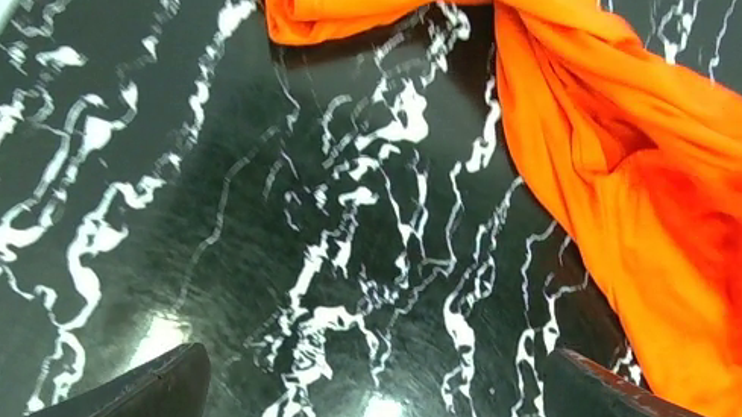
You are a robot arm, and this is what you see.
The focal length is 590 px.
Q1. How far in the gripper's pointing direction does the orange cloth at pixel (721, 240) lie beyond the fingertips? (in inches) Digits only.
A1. 7.3

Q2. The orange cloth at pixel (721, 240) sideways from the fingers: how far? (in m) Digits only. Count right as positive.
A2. 0.214

